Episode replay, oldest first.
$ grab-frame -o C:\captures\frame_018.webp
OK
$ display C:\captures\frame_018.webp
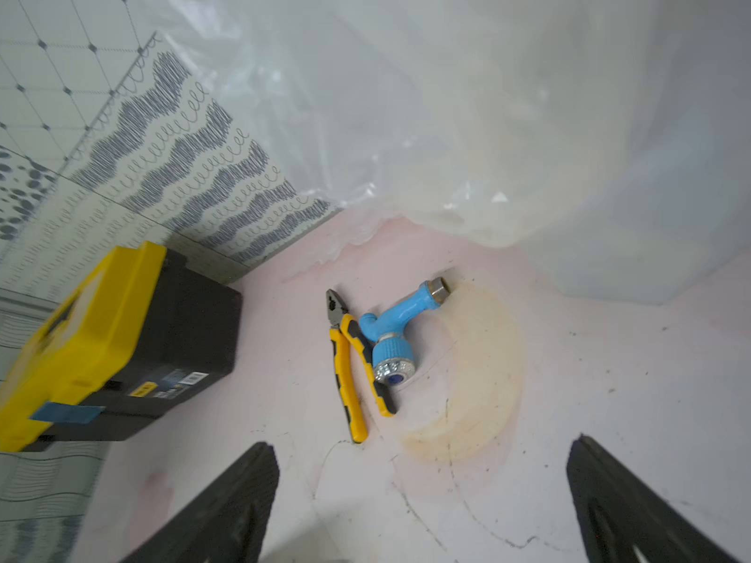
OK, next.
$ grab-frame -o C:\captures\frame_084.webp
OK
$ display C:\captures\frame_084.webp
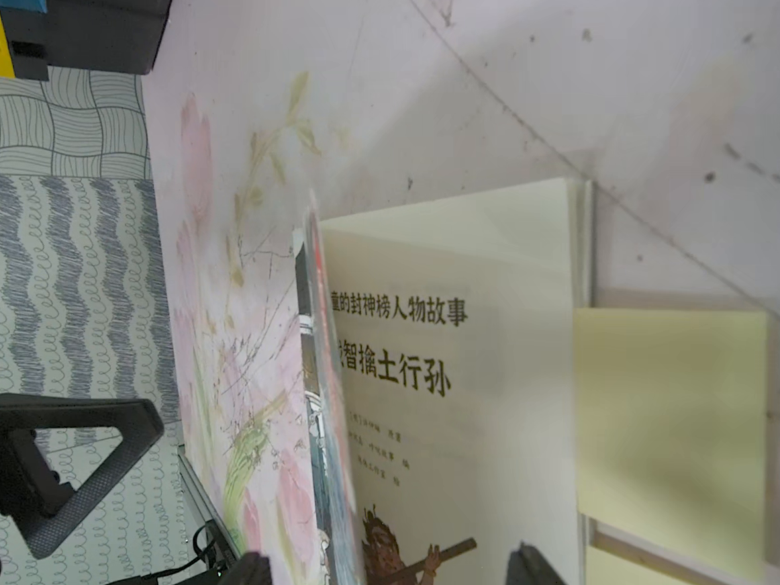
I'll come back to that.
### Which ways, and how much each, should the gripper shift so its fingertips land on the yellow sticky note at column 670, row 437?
Travel 2.6 inches right, 0.7 inches up and 0.8 inches forward.

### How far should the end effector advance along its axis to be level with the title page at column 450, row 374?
3.0 inches from the fingertips.

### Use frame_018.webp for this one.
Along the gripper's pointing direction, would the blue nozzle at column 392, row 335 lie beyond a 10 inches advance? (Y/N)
N

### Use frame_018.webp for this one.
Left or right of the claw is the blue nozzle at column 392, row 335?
left

